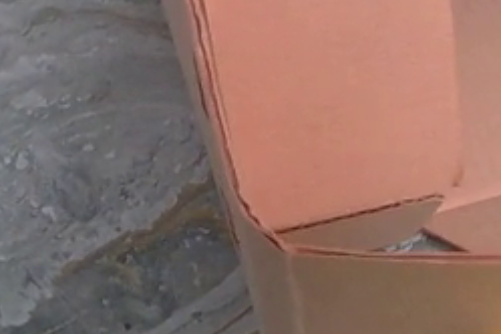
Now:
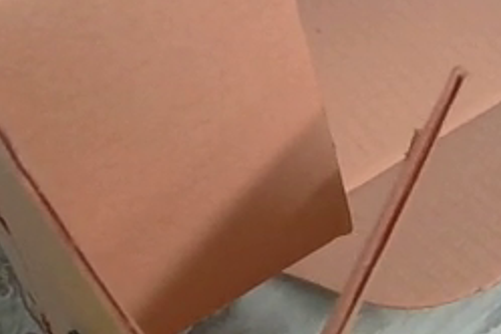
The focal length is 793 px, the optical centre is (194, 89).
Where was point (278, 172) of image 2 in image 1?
moved
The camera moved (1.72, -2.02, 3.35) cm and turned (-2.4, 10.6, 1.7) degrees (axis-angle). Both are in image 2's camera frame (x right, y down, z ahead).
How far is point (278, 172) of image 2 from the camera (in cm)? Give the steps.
Match in image 1: it moved, so can't triangulate
Depth ≈ 10.1 cm
